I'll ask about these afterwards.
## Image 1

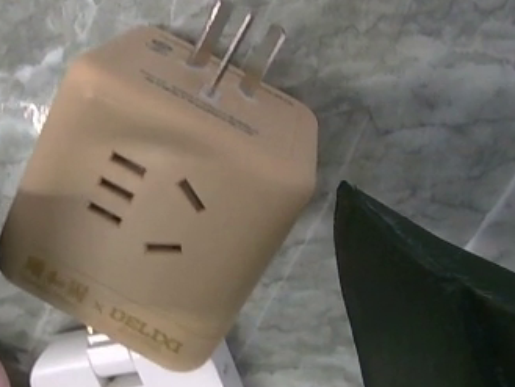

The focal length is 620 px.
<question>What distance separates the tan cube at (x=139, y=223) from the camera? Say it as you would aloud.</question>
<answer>Thirteen centimetres</answer>
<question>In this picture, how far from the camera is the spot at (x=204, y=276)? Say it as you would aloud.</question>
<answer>Thirteen centimetres</answer>
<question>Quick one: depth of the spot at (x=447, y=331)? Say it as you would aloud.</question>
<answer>Nine centimetres</answer>
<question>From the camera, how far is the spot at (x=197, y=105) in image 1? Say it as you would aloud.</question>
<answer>Thirteen centimetres</answer>
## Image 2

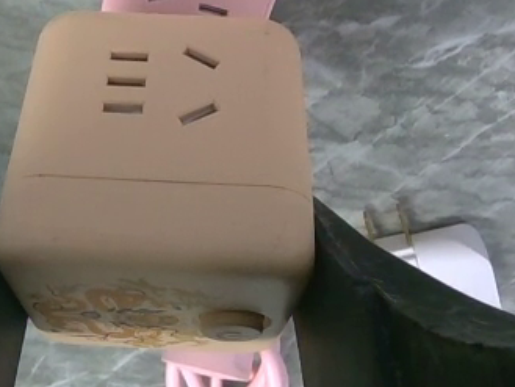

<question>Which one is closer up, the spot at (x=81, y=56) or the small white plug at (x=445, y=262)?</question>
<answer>The spot at (x=81, y=56)</answer>
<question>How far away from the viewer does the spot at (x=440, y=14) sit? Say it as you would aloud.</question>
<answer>Nineteen centimetres</answer>
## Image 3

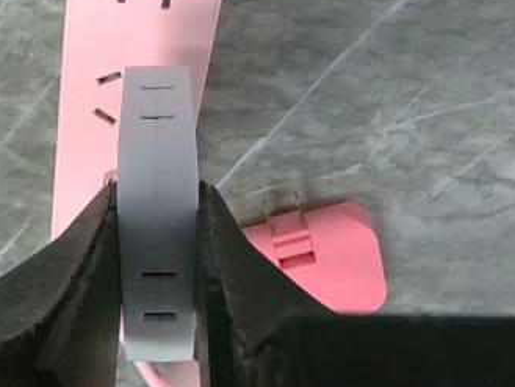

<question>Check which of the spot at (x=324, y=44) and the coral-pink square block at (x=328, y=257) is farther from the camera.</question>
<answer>The coral-pink square block at (x=328, y=257)</answer>
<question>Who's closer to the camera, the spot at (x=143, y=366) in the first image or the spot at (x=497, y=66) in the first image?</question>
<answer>The spot at (x=497, y=66) in the first image</answer>
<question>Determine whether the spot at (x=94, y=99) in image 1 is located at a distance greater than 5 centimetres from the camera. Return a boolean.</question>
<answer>True</answer>
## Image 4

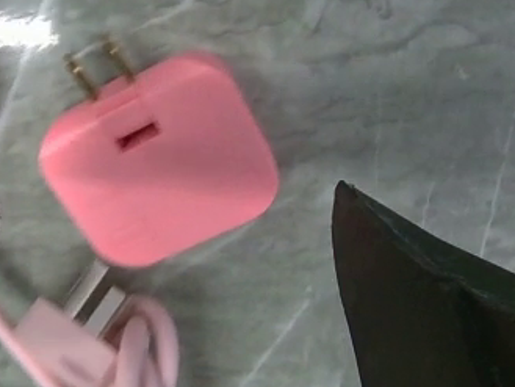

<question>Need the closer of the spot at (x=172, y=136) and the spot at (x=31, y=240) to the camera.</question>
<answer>The spot at (x=172, y=136)</answer>
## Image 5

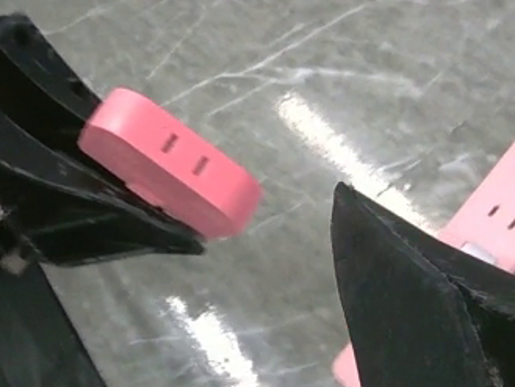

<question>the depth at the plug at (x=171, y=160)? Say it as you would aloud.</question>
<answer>Twenty centimetres</answer>
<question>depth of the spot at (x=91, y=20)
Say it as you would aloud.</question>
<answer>Fifty-seven centimetres</answer>
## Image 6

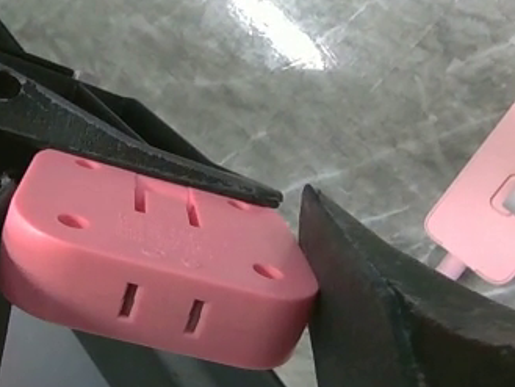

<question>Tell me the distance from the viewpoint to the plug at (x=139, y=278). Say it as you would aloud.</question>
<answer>Eleven centimetres</answer>
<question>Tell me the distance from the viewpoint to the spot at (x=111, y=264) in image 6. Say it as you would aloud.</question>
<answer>Eleven centimetres</answer>
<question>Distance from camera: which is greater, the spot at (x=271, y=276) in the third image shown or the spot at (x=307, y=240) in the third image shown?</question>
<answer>The spot at (x=307, y=240) in the third image shown</answer>
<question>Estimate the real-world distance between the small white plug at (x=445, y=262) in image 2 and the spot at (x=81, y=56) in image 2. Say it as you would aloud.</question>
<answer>Seventeen centimetres</answer>
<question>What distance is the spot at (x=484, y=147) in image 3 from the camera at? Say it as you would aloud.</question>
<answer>Twenty-five centimetres</answer>
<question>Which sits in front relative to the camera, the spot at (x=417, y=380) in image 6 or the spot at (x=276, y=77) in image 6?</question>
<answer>The spot at (x=417, y=380) in image 6</answer>
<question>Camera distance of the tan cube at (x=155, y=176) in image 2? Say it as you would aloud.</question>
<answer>Eleven centimetres</answer>
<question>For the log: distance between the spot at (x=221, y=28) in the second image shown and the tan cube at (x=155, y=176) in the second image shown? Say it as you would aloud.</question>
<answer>Four centimetres</answer>
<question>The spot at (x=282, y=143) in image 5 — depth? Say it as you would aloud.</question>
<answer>Forty-seven centimetres</answer>
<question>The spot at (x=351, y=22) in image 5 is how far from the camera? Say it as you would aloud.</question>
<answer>Forty-nine centimetres</answer>
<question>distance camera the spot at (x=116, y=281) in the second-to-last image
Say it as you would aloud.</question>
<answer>Forty-eight centimetres</answer>
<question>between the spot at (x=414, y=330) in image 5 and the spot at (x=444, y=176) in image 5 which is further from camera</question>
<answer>The spot at (x=444, y=176) in image 5</answer>
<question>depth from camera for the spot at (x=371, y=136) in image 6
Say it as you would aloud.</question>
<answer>Thirty-four centimetres</answer>
